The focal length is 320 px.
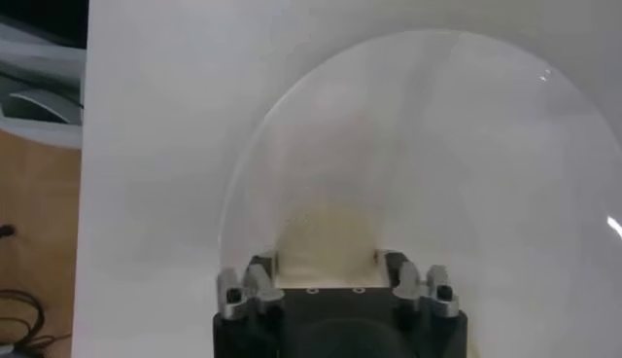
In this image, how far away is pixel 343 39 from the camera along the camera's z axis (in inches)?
9.32

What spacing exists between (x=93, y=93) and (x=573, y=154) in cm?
34.9

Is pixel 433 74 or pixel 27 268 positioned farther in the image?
pixel 27 268

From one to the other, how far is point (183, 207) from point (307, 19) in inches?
6.45

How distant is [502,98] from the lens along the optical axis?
23.2cm

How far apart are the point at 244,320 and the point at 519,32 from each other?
0.27m

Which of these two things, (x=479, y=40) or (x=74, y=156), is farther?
(x=74, y=156)

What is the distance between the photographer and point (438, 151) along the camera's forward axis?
23.9 centimetres

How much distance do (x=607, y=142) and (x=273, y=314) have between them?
0.855 ft

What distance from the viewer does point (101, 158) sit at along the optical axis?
0.23 m

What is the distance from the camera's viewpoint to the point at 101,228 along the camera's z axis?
229mm

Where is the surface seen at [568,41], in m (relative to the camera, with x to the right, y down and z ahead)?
(0.191, -0.106, 0.240)

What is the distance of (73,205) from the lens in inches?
37.56

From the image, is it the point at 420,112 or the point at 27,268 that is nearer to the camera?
the point at 420,112

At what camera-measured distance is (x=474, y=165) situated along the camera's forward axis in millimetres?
240

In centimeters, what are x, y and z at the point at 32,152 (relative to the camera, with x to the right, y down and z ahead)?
(-83.3, -9.0, 94.4)

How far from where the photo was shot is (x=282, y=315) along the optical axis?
14.4cm

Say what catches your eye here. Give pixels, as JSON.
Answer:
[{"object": "baozi", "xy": [330, 238]}]
